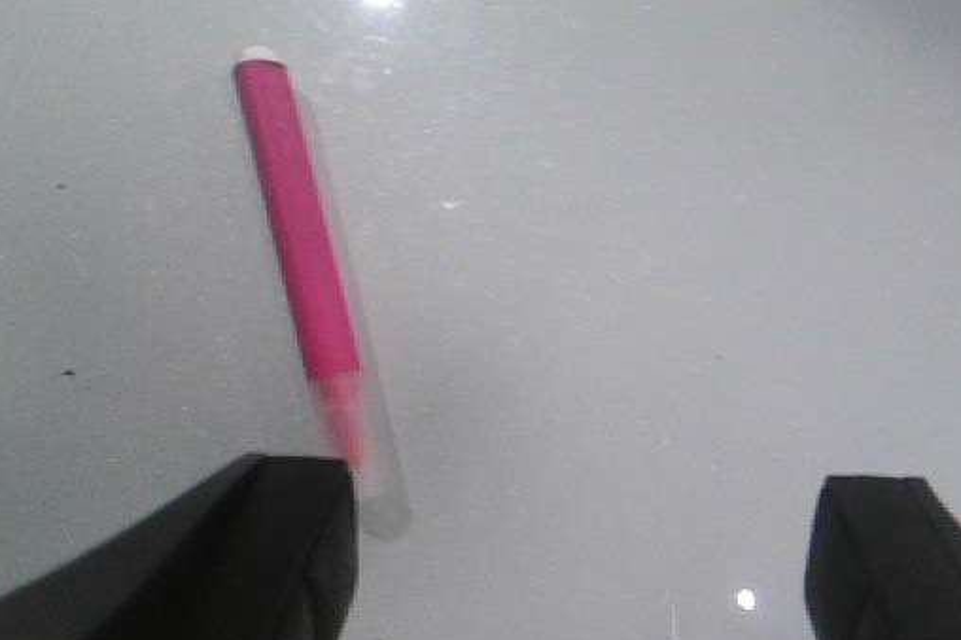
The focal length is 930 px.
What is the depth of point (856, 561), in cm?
9.6
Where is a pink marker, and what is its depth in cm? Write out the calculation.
Pixel: (263, 86)
Opposite edges: (279, 263), (331, 250)
Apparent span = sqrt((331 - 279)**2 + (263 - 250)**2) = 54 px
True span ~ 1.5 cm
Distance from the camera = focal length * true span / apparent span = 930 * 1.5 / 54 = 25.8 cm
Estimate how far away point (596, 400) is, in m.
0.268
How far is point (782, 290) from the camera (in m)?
0.270
